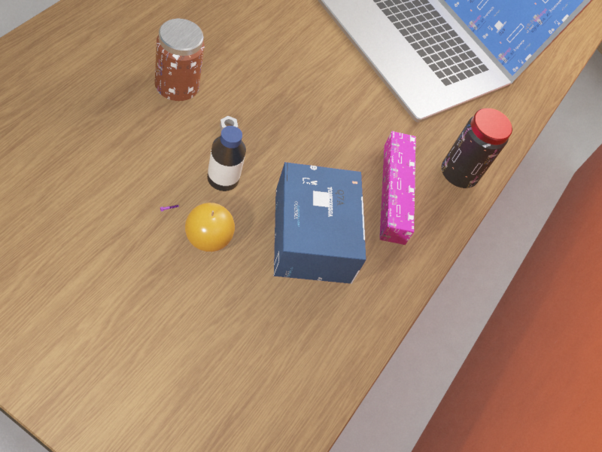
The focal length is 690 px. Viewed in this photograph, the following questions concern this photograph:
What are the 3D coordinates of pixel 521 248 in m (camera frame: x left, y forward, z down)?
(-0.619, 1.940, 0.065)

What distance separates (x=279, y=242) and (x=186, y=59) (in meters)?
0.32

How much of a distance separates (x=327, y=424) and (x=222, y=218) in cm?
30.8

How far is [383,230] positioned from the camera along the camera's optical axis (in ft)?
3.43

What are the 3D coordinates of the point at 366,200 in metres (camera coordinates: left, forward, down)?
(-0.105, 1.095, -0.041)

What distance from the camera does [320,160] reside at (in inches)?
44.01

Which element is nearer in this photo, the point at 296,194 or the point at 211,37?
the point at 296,194

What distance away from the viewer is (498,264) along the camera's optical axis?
1.90 metres

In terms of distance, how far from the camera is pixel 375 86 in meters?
1.23

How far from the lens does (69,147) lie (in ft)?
3.38

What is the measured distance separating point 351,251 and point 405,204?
6.05 inches

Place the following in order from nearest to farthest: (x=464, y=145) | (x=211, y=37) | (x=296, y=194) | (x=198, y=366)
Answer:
(x=198, y=366)
(x=296, y=194)
(x=464, y=145)
(x=211, y=37)

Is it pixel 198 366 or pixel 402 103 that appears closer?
pixel 198 366

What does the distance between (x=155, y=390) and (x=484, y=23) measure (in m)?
0.91

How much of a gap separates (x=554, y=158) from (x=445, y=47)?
100.2 cm

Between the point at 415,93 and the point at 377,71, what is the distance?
0.261 ft

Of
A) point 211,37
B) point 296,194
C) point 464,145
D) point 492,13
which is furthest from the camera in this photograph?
point 492,13

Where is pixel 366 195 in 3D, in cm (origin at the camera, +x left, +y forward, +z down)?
(-10.4, 110.0, -4.9)

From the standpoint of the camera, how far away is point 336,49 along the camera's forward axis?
1.26 metres

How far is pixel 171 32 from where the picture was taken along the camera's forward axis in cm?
103.4

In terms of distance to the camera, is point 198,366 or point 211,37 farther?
point 211,37

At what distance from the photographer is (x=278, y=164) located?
1095mm

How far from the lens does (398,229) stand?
103.0 cm
